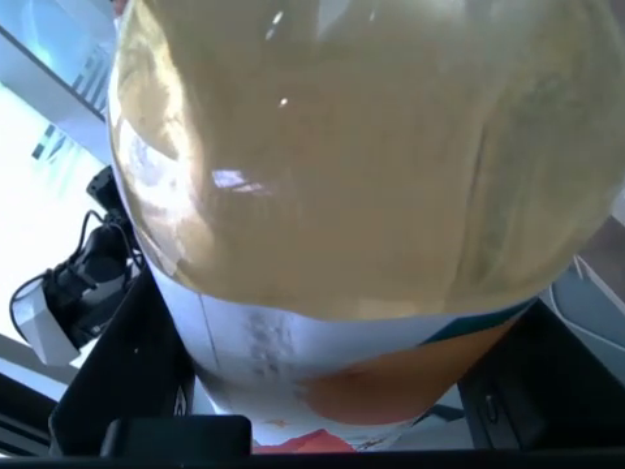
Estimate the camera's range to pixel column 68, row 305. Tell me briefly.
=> I'd estimate 576 millimeters.
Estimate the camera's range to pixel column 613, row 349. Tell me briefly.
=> It's roughly 1065 millimeters from the lens.
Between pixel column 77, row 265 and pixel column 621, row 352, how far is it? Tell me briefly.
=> They're about 1174 millimeters apart.
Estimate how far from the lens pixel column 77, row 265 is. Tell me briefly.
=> About 558 millimeters.
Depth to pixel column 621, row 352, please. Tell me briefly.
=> About 1048 millimeters from the camera.
